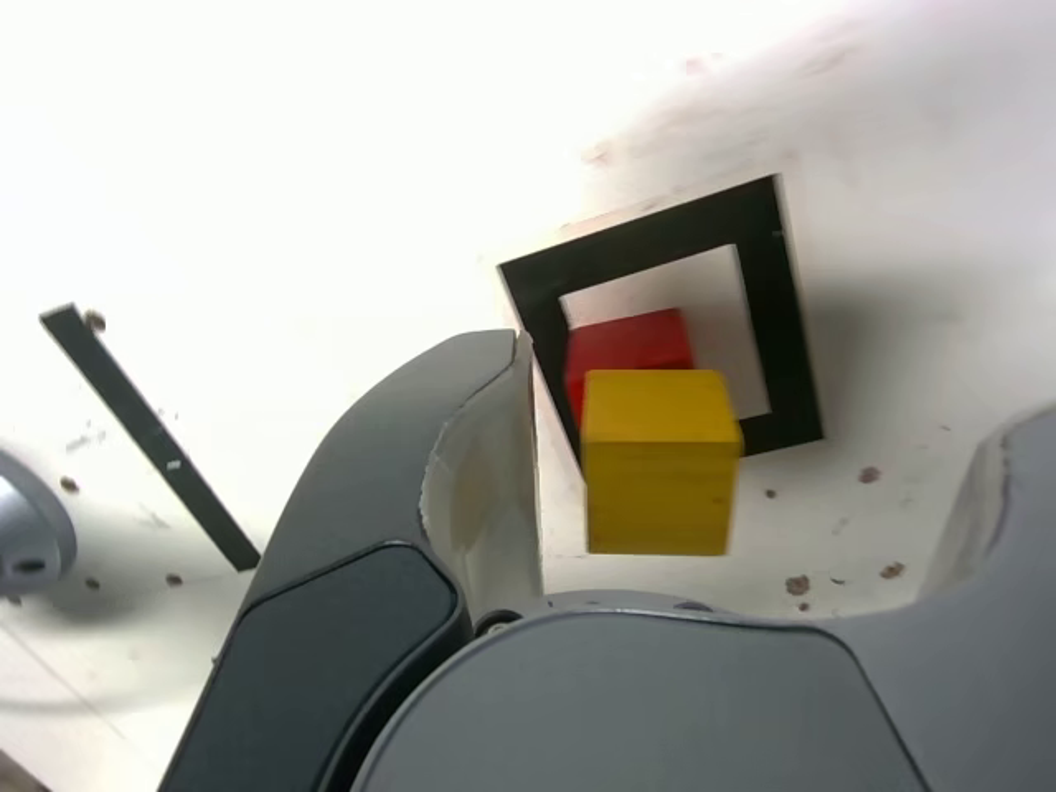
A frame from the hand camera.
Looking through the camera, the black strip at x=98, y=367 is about 274 mm away.
